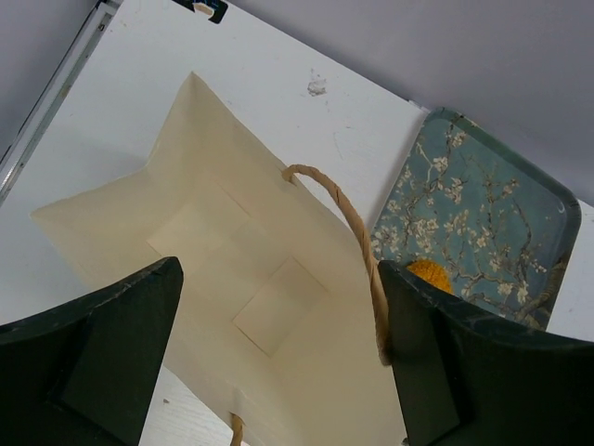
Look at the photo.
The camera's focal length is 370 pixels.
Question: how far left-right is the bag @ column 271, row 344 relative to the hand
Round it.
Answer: 2 cm left.

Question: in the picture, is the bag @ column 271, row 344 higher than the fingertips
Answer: No.

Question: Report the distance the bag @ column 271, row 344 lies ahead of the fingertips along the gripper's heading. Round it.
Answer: Approximately 9 cm.

